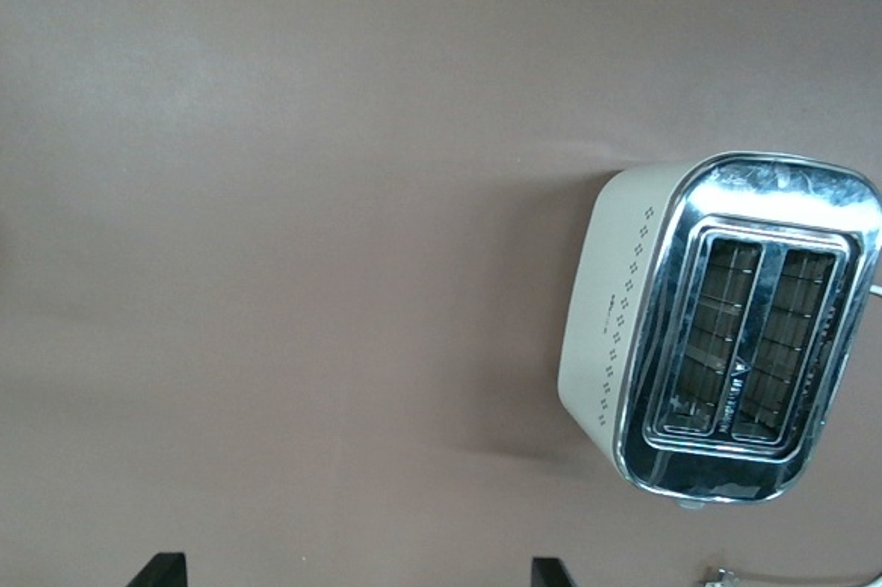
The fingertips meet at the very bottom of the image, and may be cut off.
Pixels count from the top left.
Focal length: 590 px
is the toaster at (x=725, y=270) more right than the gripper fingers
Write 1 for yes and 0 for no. 1
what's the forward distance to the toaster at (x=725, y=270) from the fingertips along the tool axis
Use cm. ~27.2 centimeters
